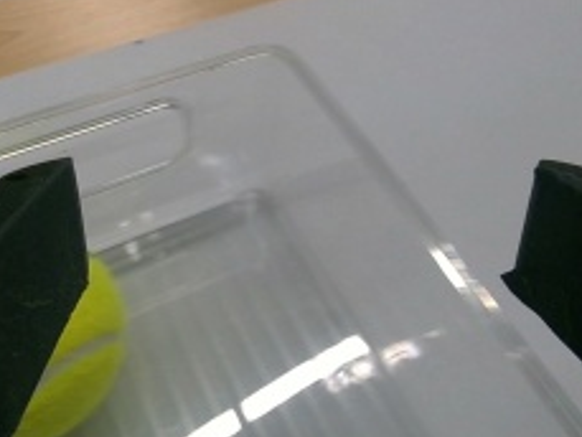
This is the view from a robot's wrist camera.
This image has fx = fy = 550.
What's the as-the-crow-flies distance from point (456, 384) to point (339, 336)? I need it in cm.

Measured point to point, point (456, 384) and point (339, 336) are 4.5 centimetres apart.

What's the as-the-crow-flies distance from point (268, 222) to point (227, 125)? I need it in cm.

Measured point to point, point (268, 222) and point (227, 125) are 5.8 centimetres apart.

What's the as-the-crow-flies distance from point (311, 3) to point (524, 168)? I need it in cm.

Measured point to point, point (311, 3) and point (524, 168) are 15.5 centimetres apart.

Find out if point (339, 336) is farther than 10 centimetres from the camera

yes

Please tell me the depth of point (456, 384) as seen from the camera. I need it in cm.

The estimated depth of point (456, 384) from the camera is 20.0 centimetres.

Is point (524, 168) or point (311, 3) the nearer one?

Of point (524, 168) and point (311, 3), nearest the camera position is point (524, 168).

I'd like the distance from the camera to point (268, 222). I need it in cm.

Point (268, 222) is at a depth of 23.5 centimetres.

